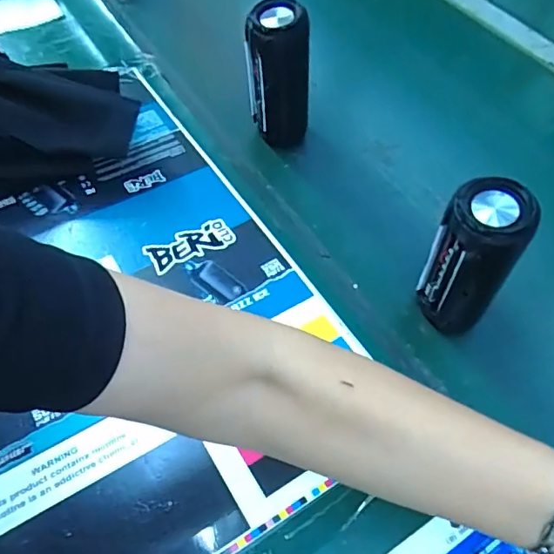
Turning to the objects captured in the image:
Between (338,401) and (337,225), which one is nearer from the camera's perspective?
(338,401)

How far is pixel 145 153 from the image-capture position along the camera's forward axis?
56.2cm

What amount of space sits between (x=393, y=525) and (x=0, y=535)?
27.2 cm

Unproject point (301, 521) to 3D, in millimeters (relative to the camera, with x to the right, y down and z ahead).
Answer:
(18, 175, 350)

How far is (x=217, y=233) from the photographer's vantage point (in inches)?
19.78

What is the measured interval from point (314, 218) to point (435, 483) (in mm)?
323

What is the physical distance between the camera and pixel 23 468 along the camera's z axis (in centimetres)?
36.4

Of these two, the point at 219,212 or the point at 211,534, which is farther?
the point at 219,212

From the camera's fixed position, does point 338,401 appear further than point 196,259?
No

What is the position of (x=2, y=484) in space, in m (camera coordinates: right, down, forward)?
(-0.197, 0.149, 0.356)

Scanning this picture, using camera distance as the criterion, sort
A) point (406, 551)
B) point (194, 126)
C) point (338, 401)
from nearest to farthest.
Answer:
point (338, 401)
point (406, 551)
point (194, 126)

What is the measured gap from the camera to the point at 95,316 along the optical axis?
0.686ft

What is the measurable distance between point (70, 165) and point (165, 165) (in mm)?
96

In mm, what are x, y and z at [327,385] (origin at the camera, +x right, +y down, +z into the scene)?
(27, 59, 267)

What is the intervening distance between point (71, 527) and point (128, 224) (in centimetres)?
28.0

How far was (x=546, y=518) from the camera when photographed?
0.805 feet

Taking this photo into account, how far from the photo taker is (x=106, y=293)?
0.706 feet

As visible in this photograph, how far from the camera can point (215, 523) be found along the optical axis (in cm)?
34.7

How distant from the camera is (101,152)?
0.508 meters

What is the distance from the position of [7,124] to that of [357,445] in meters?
0.439

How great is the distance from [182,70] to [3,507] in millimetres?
524

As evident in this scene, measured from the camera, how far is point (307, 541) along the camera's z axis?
0.342 m

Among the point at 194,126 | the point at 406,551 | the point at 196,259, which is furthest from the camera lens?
the point at 194,126
